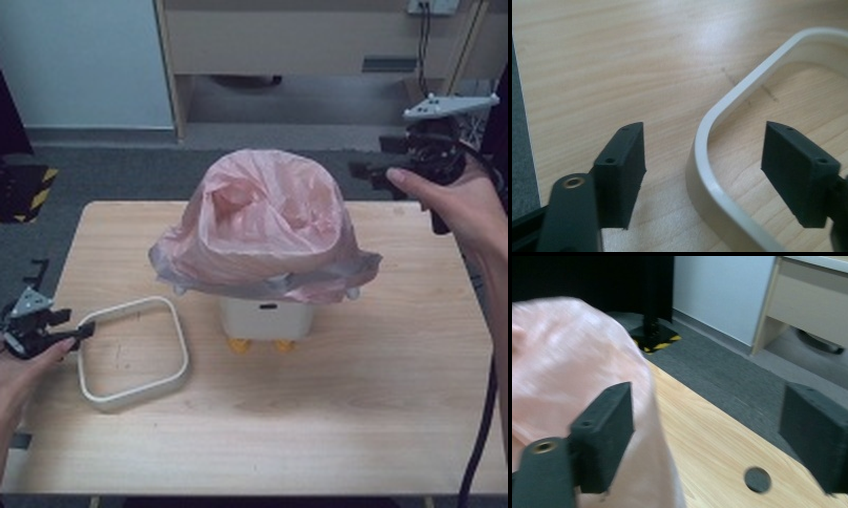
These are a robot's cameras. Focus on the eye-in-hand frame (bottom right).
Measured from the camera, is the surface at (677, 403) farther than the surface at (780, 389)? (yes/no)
no

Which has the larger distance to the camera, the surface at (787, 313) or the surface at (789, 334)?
the surface at (789, 334)

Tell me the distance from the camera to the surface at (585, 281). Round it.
1.5m

